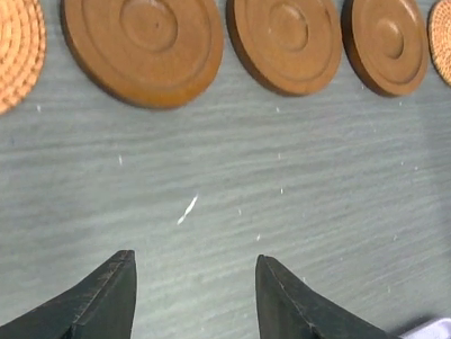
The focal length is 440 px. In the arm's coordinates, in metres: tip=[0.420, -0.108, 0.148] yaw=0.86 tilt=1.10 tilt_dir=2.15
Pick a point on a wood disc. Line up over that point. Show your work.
Wood disc: at (141, 17)
Spot straight below the gripper: (88, 266)
Error right in the image ≈ 0.022 m
Error up in the image ≈ 0.159 m
Image right, in the arm's axes = (cos(yaw), sin(yaw)) = (cos(0.86), sin(0.86)) = (0.652, 0.758)
Image up, in the arm's axes = (-sin(yaw), cos(yaw)) = (-0.758, 0.652)
Move = error right × image right + error up × image up = 0.022 × (0.652, 0.758) + 0.159 × (-0.758, 0.652) = (-0.106, 0.120) m
New position = tip + move = (0.420, -0.108) + (-0.106, 0.120) = (0.314, 0.012) m
Distance to move = √((-0.106)² + 0.120²) = 0.160 m
Lined up before moving (within 0.02 m)? 0.160 ≥ 0.02, so no
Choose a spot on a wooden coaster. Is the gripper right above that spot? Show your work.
Wooden coaster: at (283, 20)
Spot straight below the gripper: (88, 266)
Error right in the image ≈ 0.139 m
Error up in the image ≈ 0.192 m
Image right, in the arm's axes = (cos(yaw), sin(yaw)) = (cos(0.86), sin(0.86)) = (0.652, 0.758)
Image up, in the arm's axes = (-sin(yaw), cos(yaw)) = (-0.758, 0.652)
Move = error right × image right + error up × image up = 0.139 × (0.652, 0.758) + 0.192 × (-0.758, 0.652) = (-0.055, 0.231) m
New position = tip + move = (0.420, -0.108) + (-0.055, 0.231) = (0.365, 0.123) m
Distance to move = √((-0.055)² + 0.231²) = 0.237 m
Lined up (within 0.02 m)? 0.237 ≥ 0.02, so no
